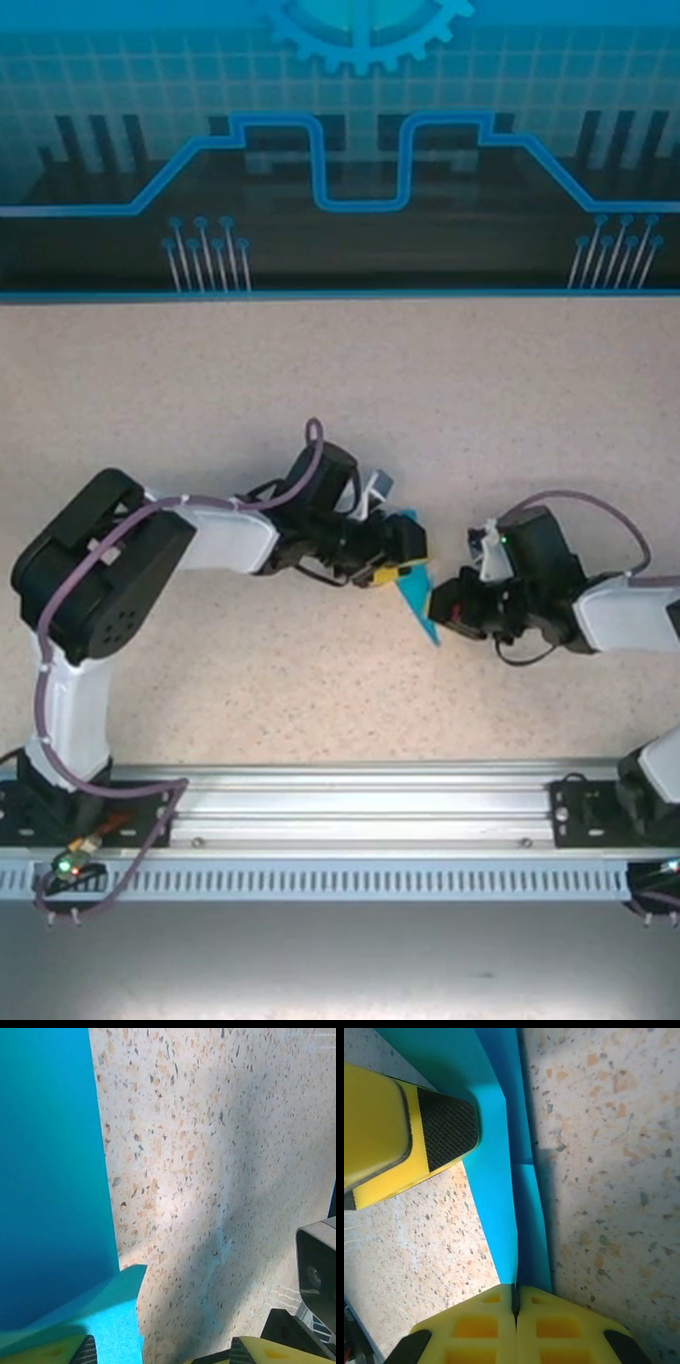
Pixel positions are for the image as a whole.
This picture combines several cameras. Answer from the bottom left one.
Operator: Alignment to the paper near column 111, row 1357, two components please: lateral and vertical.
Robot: left: 1.6 centimeters, then down: 0.9 centimeters
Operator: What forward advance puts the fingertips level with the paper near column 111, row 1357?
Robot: 0.5 centimeters
